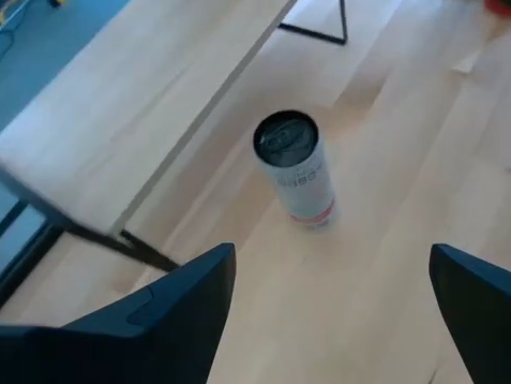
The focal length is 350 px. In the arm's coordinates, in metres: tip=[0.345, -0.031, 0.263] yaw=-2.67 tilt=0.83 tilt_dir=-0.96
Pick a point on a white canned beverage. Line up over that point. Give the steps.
White canned beverage: at (288, 141)
Going straight down, the gripper lands at: (352, 336)
Gap right in the picture ≈ -0.038 m
Gap up in the picture ≈ 0.133 m
Picture right, in the arm's axes = (cos(yaw), sin(yaw)) = (cos(-2.67), sin(-2.67)) = (-0.891, -0.454)
Picture up, in the arm's axes = (-sin(yaw), cos(yaw)) = (0.454, -0.891)
Move = gap right × picture right + gap up × picture up = -0.038 × (-0.891, -0.454) + 0.133 × (0.454, -0.891) = (0.094, -0.101) m
New position = tip + move = (0.345, -0.031) + (0.094, -0.101) = (0.439, -0.132) m
Distance to move = √(0.094² + (-0.101)²) = 0.138 m
Lined up before the move (within 0.02 m)? 0.138 ≥ 0.02, so no
